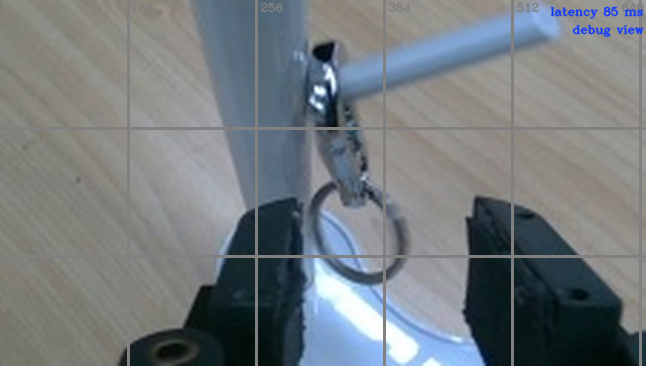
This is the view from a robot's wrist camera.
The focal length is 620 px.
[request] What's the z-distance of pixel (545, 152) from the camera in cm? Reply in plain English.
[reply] The distance from the camera to pixel (545, 152) is 28.1 cm.
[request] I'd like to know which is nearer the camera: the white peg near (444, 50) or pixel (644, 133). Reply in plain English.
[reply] Comparing how far the white peg near (444, 50) and pixel (644, 133) are from the camera, the nearer is the white peg near (444, 50).
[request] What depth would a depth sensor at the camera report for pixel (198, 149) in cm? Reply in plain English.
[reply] Pixel (198, 149) appears at a camera distance of 28.5 cm.
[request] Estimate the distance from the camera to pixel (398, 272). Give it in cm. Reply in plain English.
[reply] The depth of pixel (398, 272) is 25.8 cm.
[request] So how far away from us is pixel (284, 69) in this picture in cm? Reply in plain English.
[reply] The z-distance from the camera to pixel (284, 69) is 11.8 cm.
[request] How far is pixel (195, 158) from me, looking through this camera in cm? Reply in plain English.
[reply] The camera depth at pixel (195, 158) is 28.3 cm.
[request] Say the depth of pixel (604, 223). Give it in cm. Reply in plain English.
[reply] As far as I can tell, pixel (604, 223) is 26.6 cm from the camera.
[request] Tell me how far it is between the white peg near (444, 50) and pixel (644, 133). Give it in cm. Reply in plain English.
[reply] As the crow flies, the white peg near (444, 50) to pixel (644, 133) is 21.1 cm.
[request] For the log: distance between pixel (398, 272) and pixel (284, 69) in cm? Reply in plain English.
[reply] Pixel (284, 69) lies at a distance from pixel (398, 272) of about 15.7 cm.
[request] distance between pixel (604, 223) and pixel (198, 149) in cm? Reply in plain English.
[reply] distance from pixel (604, 223) to pixel (198, 149) is roughly 18.2 cm
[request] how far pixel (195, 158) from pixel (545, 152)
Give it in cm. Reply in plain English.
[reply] Taking depth into account, pixel (195, 158) and pixel (545, 152) are 15.8 cm apart.
